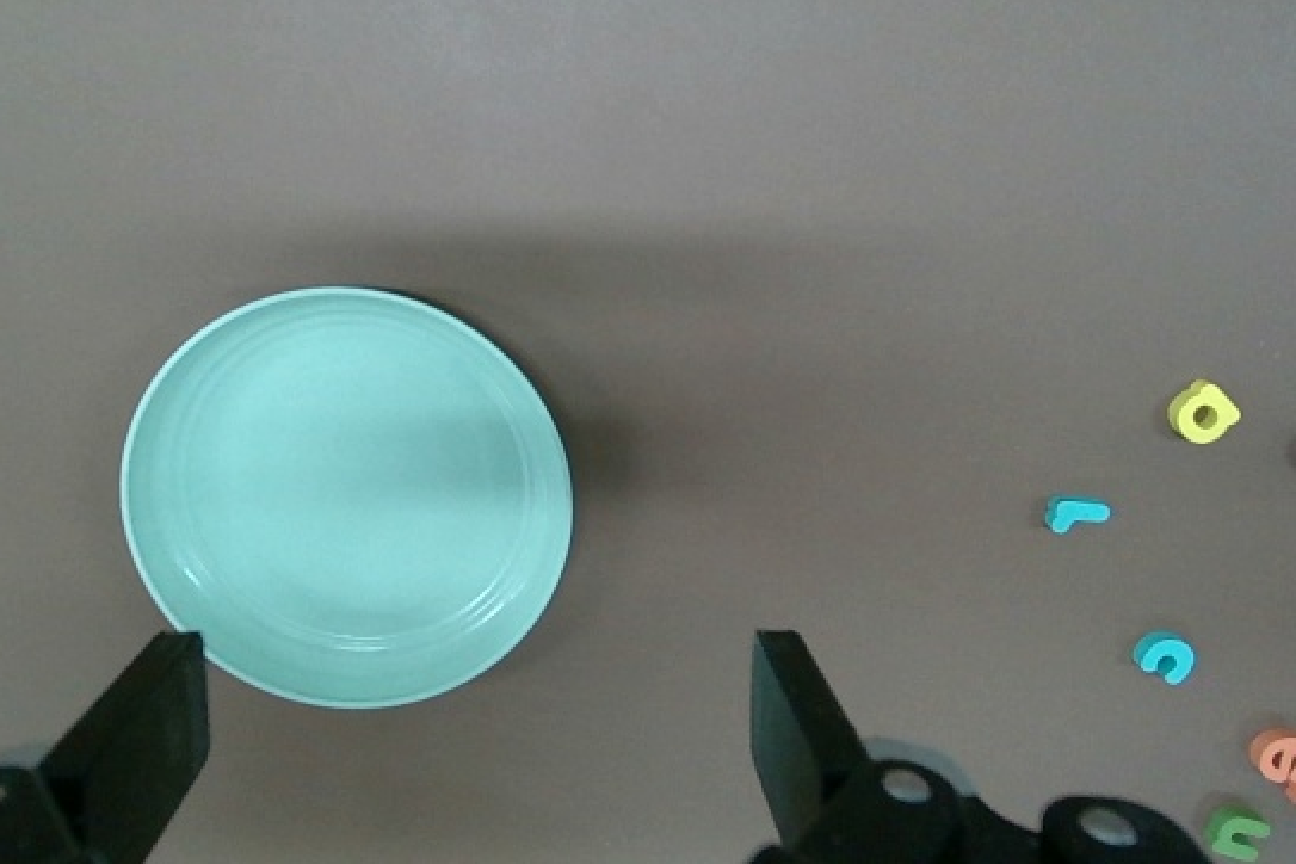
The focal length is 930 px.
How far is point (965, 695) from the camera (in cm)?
45.0
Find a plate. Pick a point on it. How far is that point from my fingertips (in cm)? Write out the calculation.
Where the fingertips would meet: at (481, 651), depth ≈ 16.4 cm
Plate: at (349, 507), depth ≈ 42.8 cm
Ahead = object depth − fingertip depth = 42.8 − 16.4 = 26.4 cm
Right of the fingertips ≈ -7.7 cm
Down from the fingertips ≈ 3.3 cm
Distance = √(ahead² + right² + down²) = √(26.4² + (-7.7)² + 3.3²) = 27.7 cm
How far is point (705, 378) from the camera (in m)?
0.418
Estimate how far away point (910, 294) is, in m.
0.410
